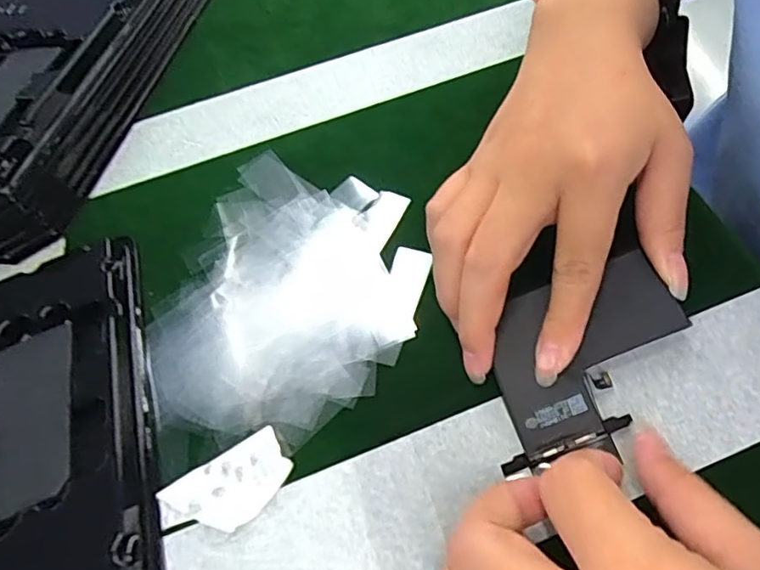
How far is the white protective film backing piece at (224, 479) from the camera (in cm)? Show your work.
Opposite edges: (163, 531), (286, 457)
Actual span ≈ 5.3 cm
Apparent span = sqrt((286 - 163)^2 + (531 - 457)^2) = 144 px
Focal length ≈ 570 px
Distance = focal length * actual span / apparent span = 570 * 5.3 / 144 = 21.0 cm
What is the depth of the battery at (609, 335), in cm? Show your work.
Opposite edges: (501, 396), (689, 321)
Actual span ≈ 7.9 cm
Apparent span = sqrt((689 - 501)^2 + (396 - 321)^2) = 202 px
Distance = focal length * actual span / apparent span = 570 * 7.9 / 202 = 22.3 cm
